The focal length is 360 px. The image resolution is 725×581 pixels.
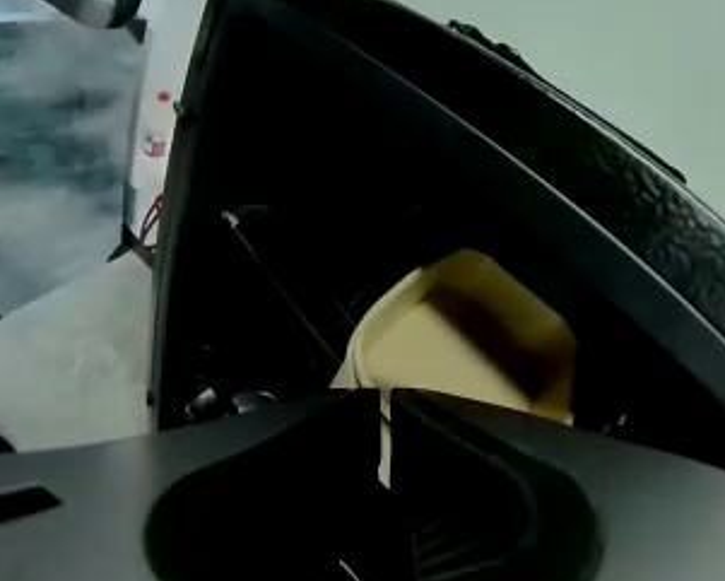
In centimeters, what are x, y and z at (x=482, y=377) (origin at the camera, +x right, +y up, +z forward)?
(7.7, -5.8, 23.0)

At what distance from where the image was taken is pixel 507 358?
0.25 meters

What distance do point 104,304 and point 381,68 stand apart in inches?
49.87

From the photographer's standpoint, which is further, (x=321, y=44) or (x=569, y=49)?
(x=569, y=49)

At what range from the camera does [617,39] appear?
53.2cm

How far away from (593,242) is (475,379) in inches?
6.40

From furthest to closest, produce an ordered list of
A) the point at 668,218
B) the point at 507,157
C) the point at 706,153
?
the point at 706,153 > the point at 507,157 > the point at 668,218

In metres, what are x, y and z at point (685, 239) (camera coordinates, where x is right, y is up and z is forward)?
(0.075, 0.009, 0.067)

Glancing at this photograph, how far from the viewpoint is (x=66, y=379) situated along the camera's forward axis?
0.86 m

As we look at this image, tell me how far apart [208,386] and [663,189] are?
538 millimetres

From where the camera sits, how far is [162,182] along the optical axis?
95.1cm

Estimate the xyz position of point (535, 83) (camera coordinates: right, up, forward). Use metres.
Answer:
(0.045, 0.052, 0.077)

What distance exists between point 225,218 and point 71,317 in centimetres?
107.1

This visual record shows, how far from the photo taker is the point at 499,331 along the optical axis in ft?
0.85

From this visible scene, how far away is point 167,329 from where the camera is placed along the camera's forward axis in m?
0.33

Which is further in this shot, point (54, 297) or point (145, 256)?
point (145, 256)

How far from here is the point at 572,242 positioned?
85mm

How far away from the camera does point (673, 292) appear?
72 millimetres

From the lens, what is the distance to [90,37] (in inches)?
22.39

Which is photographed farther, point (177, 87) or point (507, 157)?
point (177, 87)

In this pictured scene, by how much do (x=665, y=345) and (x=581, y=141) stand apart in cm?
5.7

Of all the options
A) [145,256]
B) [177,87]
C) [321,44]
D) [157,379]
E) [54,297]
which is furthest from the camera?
[145,256]

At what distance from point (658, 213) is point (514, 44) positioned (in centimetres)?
79.4
